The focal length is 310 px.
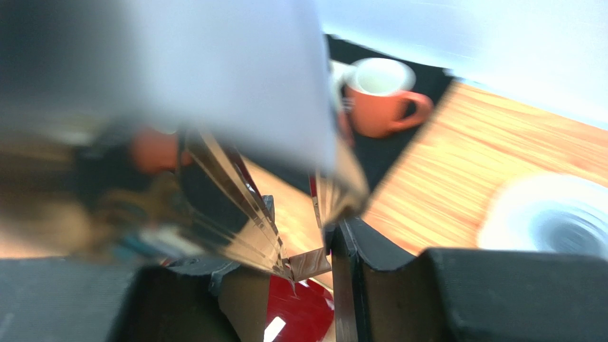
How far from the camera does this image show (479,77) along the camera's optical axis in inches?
22.85

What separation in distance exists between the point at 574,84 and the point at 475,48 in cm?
16.2

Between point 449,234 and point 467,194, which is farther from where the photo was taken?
point 467,194

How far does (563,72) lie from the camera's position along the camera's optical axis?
49.0 cm

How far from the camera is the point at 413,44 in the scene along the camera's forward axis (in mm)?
613

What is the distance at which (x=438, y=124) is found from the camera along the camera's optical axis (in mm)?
511

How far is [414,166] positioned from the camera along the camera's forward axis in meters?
0.470

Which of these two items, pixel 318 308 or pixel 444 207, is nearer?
pixel 318 308

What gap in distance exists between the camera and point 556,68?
49.2 centimetres

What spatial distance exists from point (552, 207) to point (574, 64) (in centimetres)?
24.8

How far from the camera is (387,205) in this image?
43.6 cm

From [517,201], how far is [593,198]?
9.0 cm

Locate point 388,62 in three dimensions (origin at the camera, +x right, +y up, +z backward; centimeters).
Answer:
(13.1, 15.9, -45.4)

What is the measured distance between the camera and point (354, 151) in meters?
0.489

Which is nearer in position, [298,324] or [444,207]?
[298,324]

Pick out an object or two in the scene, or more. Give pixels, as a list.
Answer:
- brown square chocolate [310, 262]

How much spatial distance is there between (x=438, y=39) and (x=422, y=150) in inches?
9.65

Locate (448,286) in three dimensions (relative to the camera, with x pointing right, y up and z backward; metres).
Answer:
(0.016, -0.013, -0.033)
